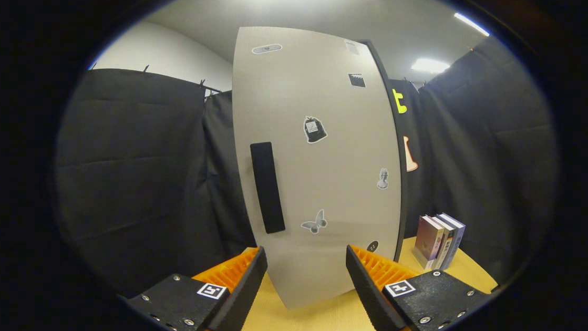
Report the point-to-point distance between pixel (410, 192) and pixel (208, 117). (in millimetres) It comes to 1600 millimetres.
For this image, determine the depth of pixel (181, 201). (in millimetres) The camera is 831 millimetres from pixel (181, 201).
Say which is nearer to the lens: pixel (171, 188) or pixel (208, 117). Pixel (171, 188) is closest.
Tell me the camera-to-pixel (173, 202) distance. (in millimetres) 776 millimetres or so.
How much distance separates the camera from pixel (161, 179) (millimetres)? That's 739 millimetres.
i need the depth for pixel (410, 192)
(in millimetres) It's 1014 millimetres away.
